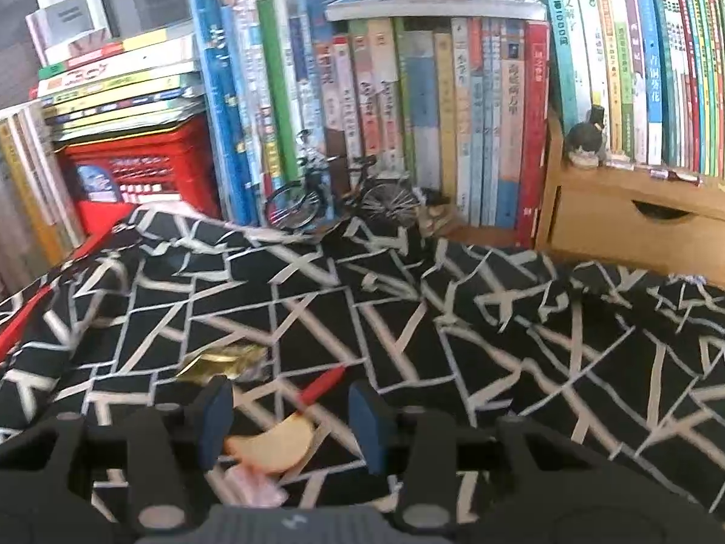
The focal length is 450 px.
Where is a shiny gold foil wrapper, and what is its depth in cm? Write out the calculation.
Pixel: (224, 360)
Edges: (180, 368), (263, 360)
Apparent size = √((263 − 180)² + (368 − 360)²) = 83 px
Physical size ≈ 6.8 cm
Depth = focal length × physical size / apparent size = 450 × 6.8 / 83 = 36.9 cm
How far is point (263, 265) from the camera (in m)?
0.461
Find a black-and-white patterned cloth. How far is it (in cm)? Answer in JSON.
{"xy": [512, 354], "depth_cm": 33.9}
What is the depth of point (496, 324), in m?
0.359
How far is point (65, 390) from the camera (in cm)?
38.0
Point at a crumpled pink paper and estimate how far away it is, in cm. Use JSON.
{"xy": [255, 490], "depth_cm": 28.3}
